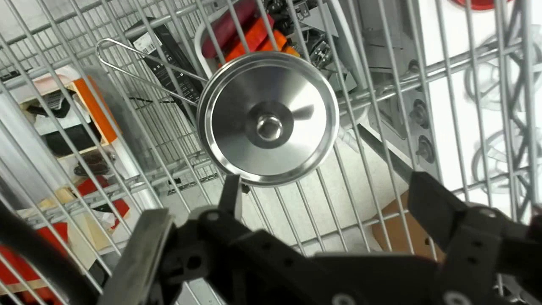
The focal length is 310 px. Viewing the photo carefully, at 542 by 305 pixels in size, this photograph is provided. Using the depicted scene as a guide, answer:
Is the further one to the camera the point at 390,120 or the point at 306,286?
the point at 390,120

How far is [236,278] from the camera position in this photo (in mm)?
96

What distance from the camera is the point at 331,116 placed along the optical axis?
22.3 cm

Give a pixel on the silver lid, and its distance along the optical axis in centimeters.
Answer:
[241, 140], 23.0 centimeters

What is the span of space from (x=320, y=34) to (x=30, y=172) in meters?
0.713

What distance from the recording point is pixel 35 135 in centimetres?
61.1

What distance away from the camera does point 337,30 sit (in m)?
0.628

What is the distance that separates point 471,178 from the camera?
55.3 cm

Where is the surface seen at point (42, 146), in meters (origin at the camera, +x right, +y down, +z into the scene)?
(-0.455, -0.013, 0.619)

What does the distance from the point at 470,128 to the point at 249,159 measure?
0.456 metres

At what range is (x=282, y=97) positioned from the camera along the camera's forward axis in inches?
8.73

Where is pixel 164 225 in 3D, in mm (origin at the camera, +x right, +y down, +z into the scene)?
(-37, 25, 106)

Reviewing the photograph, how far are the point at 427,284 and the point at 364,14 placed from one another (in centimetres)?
71.5

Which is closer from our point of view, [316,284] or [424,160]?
[316,284]

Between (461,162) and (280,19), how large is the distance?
40.7cm

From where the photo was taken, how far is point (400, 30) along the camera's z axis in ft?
1.771

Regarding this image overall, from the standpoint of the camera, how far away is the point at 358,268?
90 mm

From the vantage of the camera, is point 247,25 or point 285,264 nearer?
point 285,264
